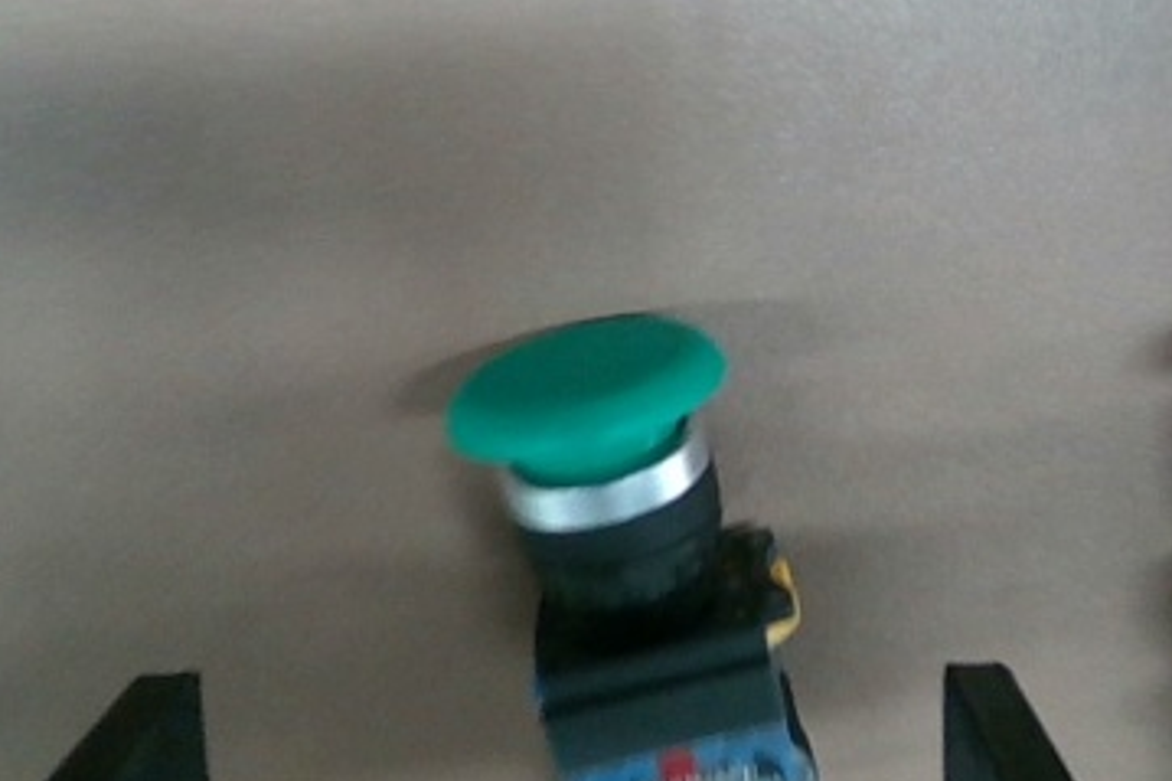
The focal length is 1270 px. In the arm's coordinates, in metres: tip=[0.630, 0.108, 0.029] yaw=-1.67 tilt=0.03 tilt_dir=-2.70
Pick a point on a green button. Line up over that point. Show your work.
Green button: pixel (621, 635)
Where the gripper would land: (576, 665)
Offset right in the image ≈ 0.007 m
Offset up in the image ≈ 0.003 m
Image right, in the arm's axes = (cos(yaw), sin(yaw)) = (cos(-1.67), sin(-1.67)) = (-0.099, -0.995)
Image up, in the arm's axes = (-sin(yaw), cos(yaw)) = (0.995, -0.099)
Move = offset right × image right + offset up × image up = 0.007 × (-0.099, -0.995) + 0.003 × (0.995, -0.099) = (0.002, -0.007) m
Goal = tip + move = (0.630, 0.108) + (0.002, -0.007) = (0.632, 0.101) m
Length of the move = √(0.002² + (-0.007)²) = 0.007 m
Already lined up (within 0.02 m)? 0.007 < 0.02, so yes
